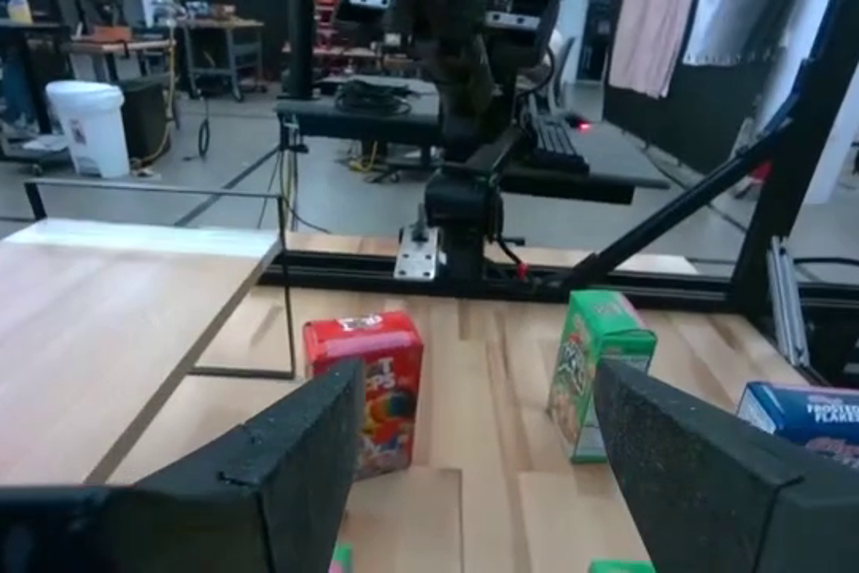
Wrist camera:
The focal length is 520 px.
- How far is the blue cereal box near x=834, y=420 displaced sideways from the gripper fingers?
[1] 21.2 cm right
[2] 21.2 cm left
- [1] 21.2 cm right
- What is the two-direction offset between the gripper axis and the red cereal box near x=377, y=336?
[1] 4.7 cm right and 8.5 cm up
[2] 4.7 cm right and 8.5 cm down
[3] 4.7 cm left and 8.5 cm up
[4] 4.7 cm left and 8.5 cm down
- [4] 4.7 cm left and 8.5 cm down
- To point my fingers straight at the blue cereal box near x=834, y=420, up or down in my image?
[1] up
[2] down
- [2] down
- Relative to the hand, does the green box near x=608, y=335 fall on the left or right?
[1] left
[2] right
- [2] right
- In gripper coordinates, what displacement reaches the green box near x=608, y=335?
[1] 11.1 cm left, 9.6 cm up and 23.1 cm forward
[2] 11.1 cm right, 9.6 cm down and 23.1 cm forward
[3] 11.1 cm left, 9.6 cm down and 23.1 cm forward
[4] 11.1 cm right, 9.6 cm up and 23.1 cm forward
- [2] 11.1 cm right, 9.6 cm down and 23.1 cm forward
